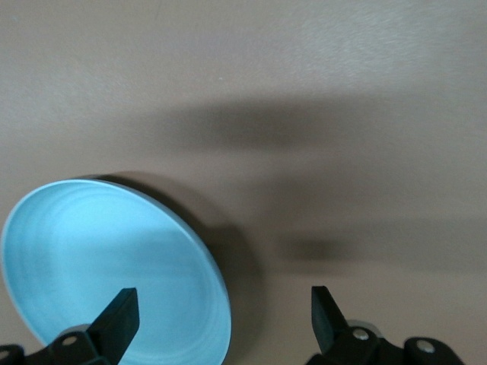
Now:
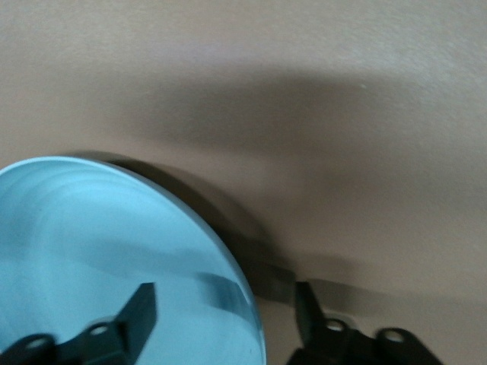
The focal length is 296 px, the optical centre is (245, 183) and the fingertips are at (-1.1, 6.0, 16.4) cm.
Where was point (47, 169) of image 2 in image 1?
[57, 191]
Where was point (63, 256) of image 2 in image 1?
[75, 262]
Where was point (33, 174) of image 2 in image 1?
[47, 197]
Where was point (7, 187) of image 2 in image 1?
[28, 212]
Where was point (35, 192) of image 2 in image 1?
[48, 211]
